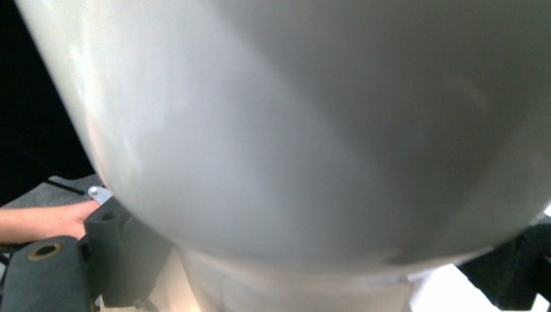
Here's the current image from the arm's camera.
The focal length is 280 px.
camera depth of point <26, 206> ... 1.44 metres
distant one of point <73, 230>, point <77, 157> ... point <77, 157>
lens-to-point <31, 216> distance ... 0.34 metres
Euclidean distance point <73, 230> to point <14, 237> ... 0.08 metres
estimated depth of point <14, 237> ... 0.34 metres
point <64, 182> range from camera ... 1.47 metres
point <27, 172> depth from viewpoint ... 1.25 metres
